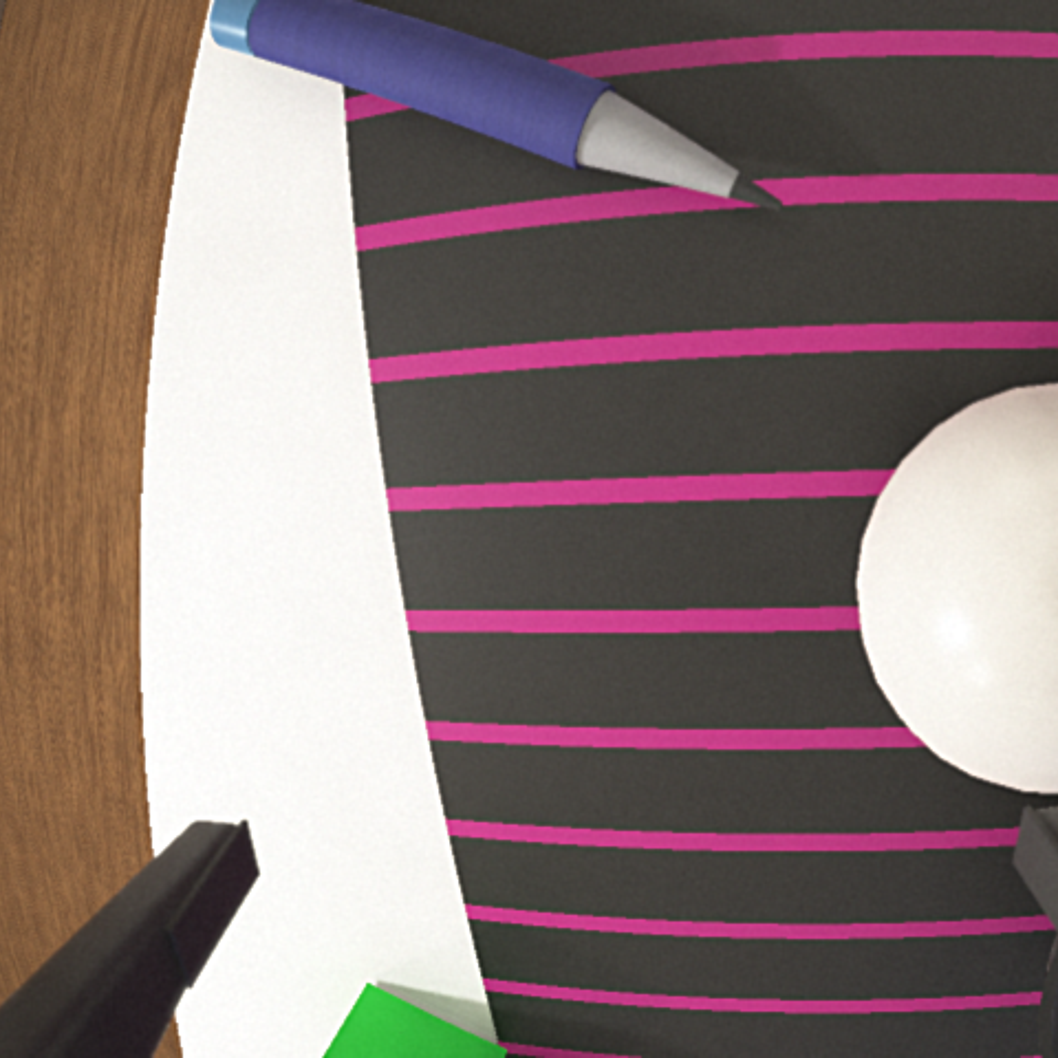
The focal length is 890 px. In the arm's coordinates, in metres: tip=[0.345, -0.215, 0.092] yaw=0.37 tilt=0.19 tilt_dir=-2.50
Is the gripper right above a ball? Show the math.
Ball: at (1054, 589)
Going straight down, the gripper lands at: (713, 587)
Error right in the image ≈ 0.050 m
Error up in the image ≈ 0.026 m
Image right, in the arm's axes = (cos(yaw), sin(yaw)) = (cos(0.37), sin(0.37)) = (0.932, 0.362)
Image up, in the arm's axes = (-sin(yaw), cos(yaw)) = (-0.362, 0.932)
Move = error right × image right + error up × image up = 0.050 × (0.932, 0.362) + 0.026 × (-0.362, 0.932) = (0.037, 0.042) m
New position = tip + move = (0.345, -0.215) + (0.037, 0.042) = (0.382, -0.173) m
Distance to move = √(0.037² + 0.042²) = 0.056 m
Lined up (within 0.02 m)? 0.056 ≥ 0.02, so no
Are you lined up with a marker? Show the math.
Marker: at (474, 89)
Going straight down, the gripper lands at: (713, 587)
Error right in the image ≈ -0.041 m
Error up in the image ≈ 0.099 m
Image right, in the arm's axes = (cos(yaw), sin(yaw)) = (cos(0.37), sin(0.37)) = (0.932, 0.362)
Image up, in the arm's axes = (-sin(yaw), cos(yaw)) = (-0.362, 0.932)
Move = error right × image right + error up × image up = -0.041 × (0.932, 0.362) + 0.099 × (-0.362, 0.932) = (-0.074, 0.077) m
New position = tip + move = (0.345, -0.215) + (-0.074, 0.077) = (0.271, -0.138) m
Distance to move = √((-0.074)² + 0.077²) = 0.107 m
Lined up (within 0.02 m)? 0.107 ≥ 0.02, so no
